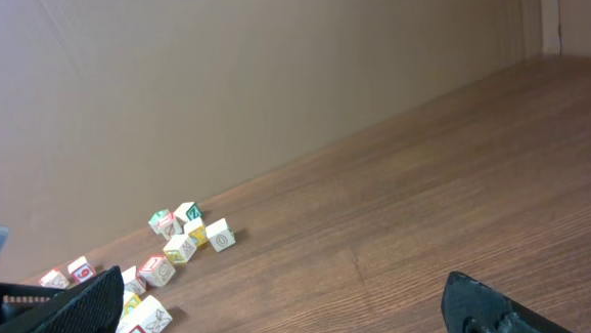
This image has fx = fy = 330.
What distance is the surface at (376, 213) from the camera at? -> Close to 0.405 meters.
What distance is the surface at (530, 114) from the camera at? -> Close to 0.460 meters.
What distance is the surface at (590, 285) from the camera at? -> Close to 0.245 meters.
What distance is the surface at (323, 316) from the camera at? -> Close to 0.307 meters.
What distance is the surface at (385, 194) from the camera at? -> Close to 0.431 meters.
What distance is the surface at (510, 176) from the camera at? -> Close to 0.371 meters.
